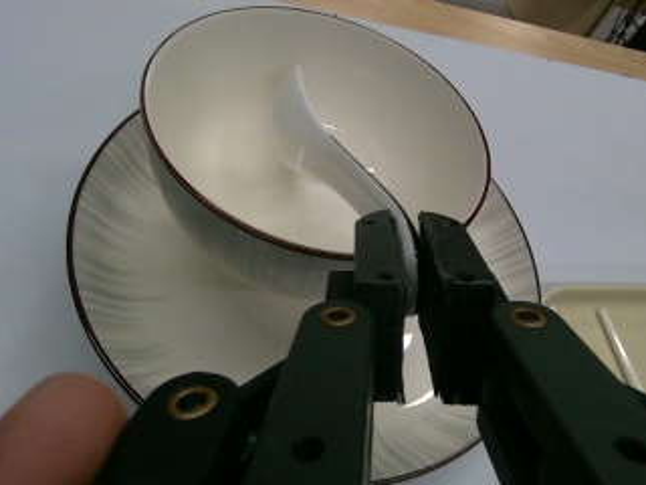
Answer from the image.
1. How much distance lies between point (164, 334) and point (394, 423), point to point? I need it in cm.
8.8
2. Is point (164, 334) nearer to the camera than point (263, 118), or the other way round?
point (164, 334)
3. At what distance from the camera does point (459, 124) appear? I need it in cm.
16.5
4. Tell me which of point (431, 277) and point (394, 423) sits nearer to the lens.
point (431, 277)
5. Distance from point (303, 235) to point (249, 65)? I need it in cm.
7.4
